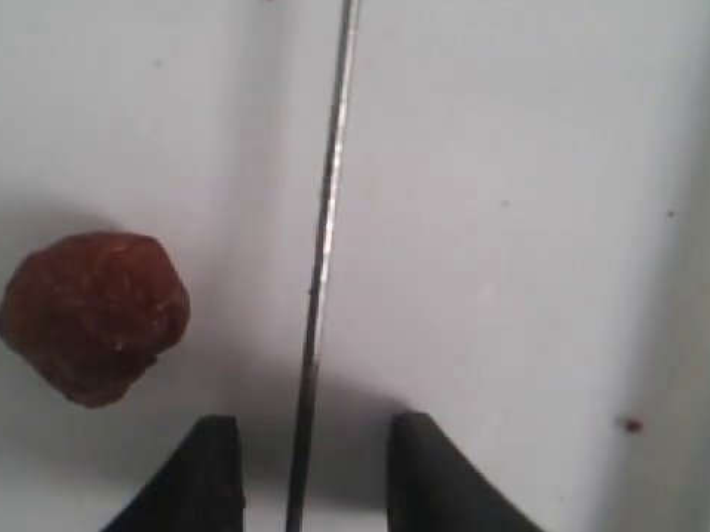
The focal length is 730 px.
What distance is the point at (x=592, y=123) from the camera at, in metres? 0.106 m
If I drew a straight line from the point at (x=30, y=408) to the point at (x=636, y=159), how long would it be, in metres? 0.102 m
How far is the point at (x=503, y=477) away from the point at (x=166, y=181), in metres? 0.071 m
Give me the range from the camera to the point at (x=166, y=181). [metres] 0.109 m
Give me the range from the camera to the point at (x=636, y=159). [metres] 0.107 m
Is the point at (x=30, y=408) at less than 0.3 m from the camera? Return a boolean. true
